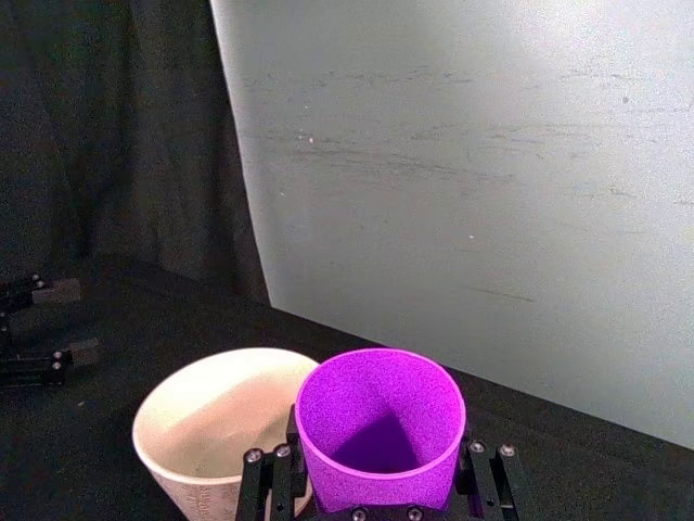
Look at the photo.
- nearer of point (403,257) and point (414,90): point (414,90)
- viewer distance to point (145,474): 333 mm
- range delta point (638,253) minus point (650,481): 261 mm
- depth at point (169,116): 821 mm
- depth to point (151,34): 765 mm
